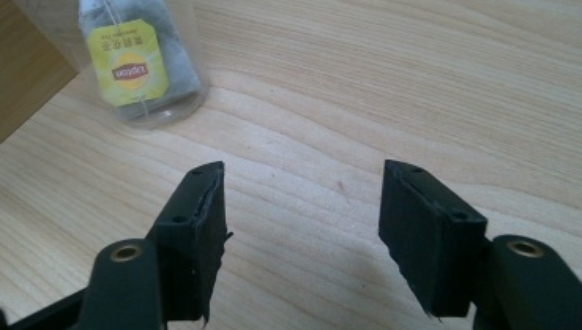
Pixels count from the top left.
### Point to a yellow-tagged tea bag.
(131,63)

